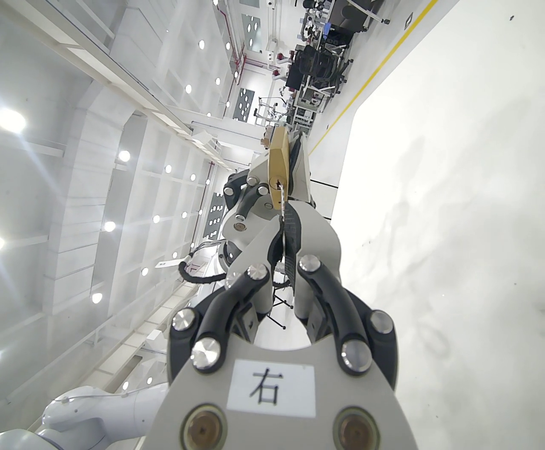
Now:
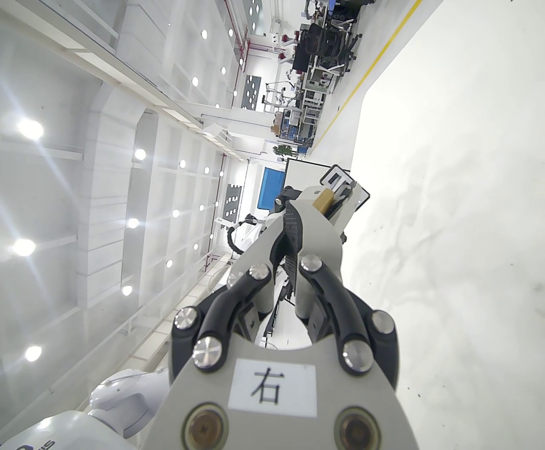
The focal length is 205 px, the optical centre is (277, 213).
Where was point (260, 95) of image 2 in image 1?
[253, 108]
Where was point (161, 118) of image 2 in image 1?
[149, 121]
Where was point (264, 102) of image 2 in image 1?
[255, 115]
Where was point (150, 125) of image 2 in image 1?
[138, 127]
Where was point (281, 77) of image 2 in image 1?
[274, 93]
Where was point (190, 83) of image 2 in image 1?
[184, 90]
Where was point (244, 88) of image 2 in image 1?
[237, 100]
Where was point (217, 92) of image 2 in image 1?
[210, 101]
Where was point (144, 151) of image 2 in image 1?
[129, 152]
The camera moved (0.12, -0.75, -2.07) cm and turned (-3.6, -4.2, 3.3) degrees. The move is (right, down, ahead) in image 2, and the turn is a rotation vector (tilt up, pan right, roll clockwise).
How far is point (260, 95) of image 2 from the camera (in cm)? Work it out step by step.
Same point in image 1: (253, 108)
Lens distortion: small
Corrected for the turn = (253, 108) rotated by (3.6, 4.2, -3.3) degrees = (261, 93)
Disparity in y = 93 - 95 = -2 px, too small to triangulate
Depth by eye: about 665.2 cm
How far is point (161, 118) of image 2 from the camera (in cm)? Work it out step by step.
Same point in image 1: (149, 121)
Lens distortion: too large to triangulate
Depth by eye: about 466.2 cm
